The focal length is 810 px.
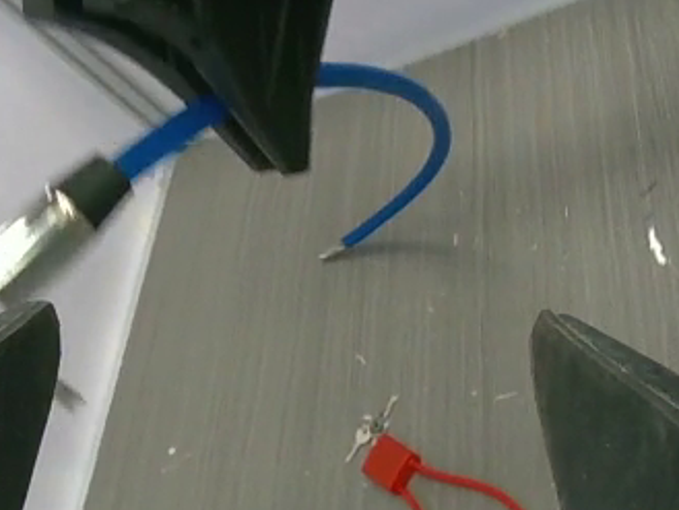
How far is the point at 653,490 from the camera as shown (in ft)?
0.329

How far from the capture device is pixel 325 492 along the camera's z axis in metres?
0.635

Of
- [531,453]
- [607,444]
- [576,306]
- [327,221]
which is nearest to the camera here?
[607,444]

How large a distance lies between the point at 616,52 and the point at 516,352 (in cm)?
27.8

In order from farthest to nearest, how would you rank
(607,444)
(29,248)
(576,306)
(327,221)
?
1. (327,221)
2. (576,306)
3. (29,248)
4. (607,444)

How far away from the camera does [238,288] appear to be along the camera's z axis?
815 mm

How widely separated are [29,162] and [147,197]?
165 mm

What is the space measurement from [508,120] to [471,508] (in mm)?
339

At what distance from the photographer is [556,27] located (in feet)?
2.450

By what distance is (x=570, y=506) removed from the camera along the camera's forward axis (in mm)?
130

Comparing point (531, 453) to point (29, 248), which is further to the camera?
point (531, 453)

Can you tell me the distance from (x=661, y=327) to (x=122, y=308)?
578mm

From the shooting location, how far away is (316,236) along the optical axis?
0.787 m

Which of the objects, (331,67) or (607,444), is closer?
(607,444)

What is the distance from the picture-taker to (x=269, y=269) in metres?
0.803

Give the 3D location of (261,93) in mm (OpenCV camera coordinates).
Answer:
(-30, -61, 304)

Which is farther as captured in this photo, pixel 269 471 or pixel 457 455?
pixel 269 471

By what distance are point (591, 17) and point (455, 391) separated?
0.362 m

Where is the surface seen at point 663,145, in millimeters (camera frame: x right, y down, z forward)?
(245, -83, 619)

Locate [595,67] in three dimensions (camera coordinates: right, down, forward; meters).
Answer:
(0.218, -0.161, 0.695)

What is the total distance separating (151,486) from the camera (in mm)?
744

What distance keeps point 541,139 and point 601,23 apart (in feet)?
0.410

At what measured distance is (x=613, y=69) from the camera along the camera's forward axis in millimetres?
682
